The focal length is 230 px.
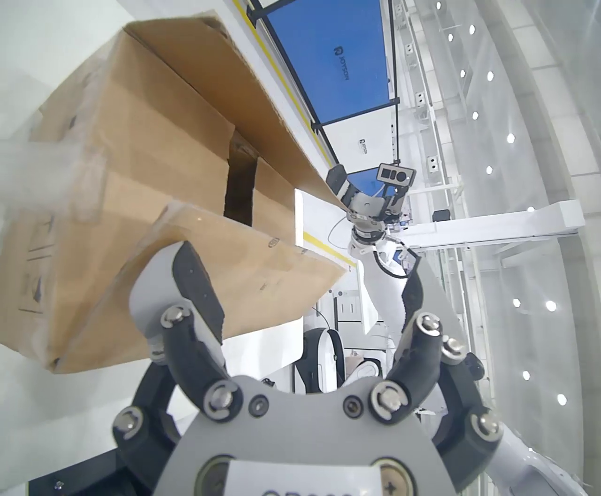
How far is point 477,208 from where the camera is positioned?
5.053 meters

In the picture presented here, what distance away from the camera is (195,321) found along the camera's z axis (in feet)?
0.264

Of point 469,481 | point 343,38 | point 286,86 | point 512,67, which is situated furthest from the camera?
point 512,67

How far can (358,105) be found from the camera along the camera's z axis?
2.817 m

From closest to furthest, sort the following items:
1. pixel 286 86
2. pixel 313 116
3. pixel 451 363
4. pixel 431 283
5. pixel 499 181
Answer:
pixel 451 363, pixel 431 283, pixel 286 86, pixel 313 116, pixel 499 181

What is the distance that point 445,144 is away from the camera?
5.335 m

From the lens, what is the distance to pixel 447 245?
5.346 m

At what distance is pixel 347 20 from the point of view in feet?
6.140

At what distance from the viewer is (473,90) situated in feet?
15.683

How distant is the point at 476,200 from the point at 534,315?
2.748 meters

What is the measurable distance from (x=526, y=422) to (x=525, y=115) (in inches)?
242.27

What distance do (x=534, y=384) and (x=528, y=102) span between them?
5.556 metres

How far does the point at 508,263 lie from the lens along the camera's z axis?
16.602ft

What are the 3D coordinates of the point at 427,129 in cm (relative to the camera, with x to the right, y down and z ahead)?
(278.9, -273.5, 505.1)

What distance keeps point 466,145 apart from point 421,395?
6862 mm

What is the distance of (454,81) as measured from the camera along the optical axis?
4.907 metres

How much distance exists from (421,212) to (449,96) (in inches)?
109.33

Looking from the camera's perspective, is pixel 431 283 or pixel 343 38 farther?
pixel 343 38

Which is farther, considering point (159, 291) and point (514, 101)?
point (514, 101)

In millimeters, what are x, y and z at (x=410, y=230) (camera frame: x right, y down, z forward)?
(2681, -454, 5796)

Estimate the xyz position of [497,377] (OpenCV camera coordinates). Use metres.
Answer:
(4.324, 2.941, 4.758)

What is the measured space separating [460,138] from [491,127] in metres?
0.670

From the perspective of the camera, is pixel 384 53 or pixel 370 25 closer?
pixel 370 25
